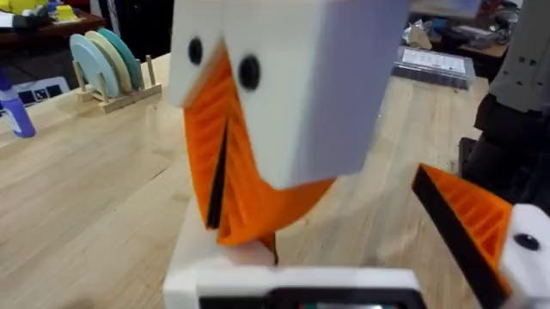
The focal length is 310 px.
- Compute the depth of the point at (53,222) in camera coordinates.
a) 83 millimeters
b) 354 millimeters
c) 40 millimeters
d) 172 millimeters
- b)
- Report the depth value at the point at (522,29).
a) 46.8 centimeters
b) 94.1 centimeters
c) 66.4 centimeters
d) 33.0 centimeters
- d)
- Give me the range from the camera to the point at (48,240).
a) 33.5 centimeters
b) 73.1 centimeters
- a)
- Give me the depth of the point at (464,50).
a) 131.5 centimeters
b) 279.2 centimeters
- a)
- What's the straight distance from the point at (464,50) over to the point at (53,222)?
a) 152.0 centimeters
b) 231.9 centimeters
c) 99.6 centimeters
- a)
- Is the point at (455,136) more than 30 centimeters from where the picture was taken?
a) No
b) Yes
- b)
